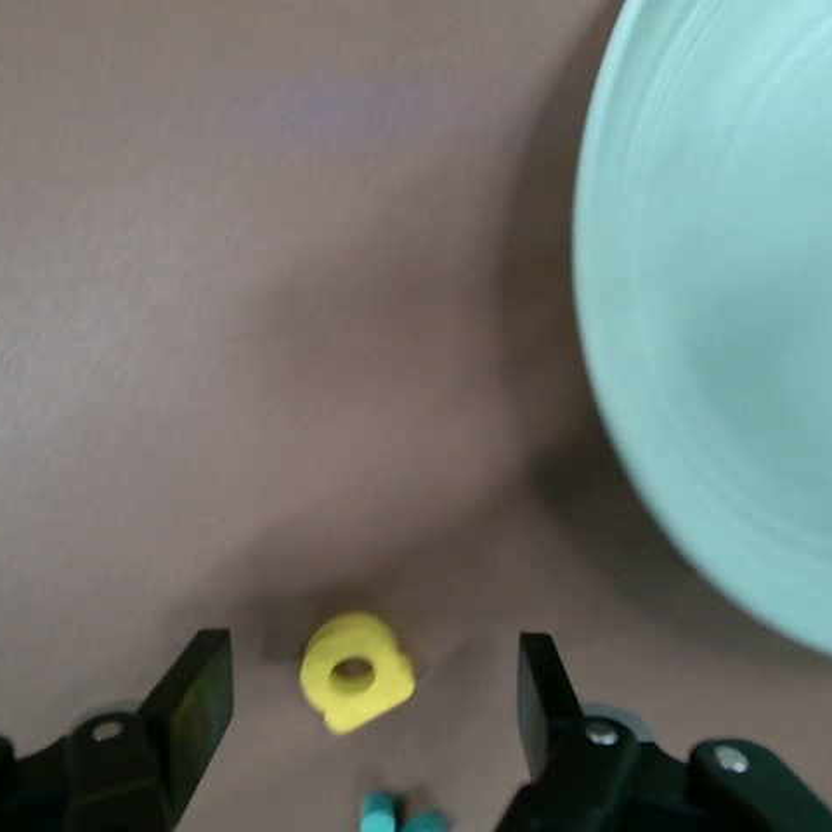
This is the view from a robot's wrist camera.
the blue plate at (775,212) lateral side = right
